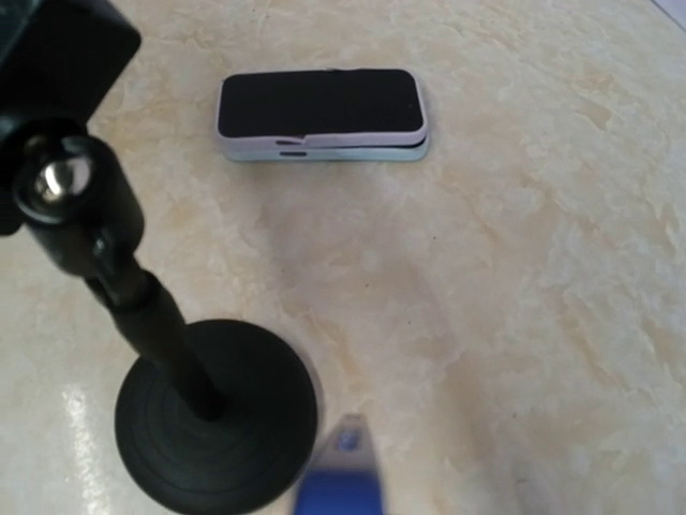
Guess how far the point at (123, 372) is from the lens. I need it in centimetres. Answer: 30.7 centimetres from the camera.
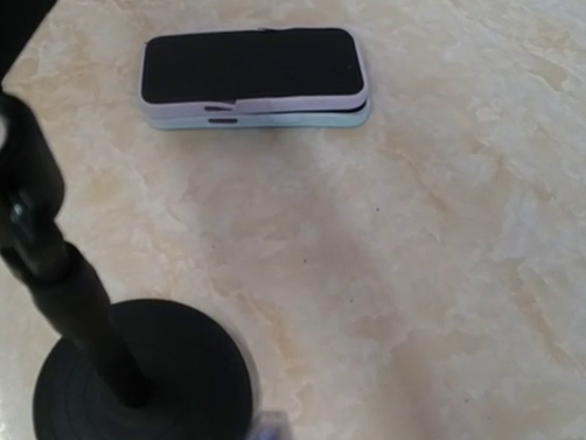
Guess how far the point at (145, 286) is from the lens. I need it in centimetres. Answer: 32.8 centimetres from the camera.
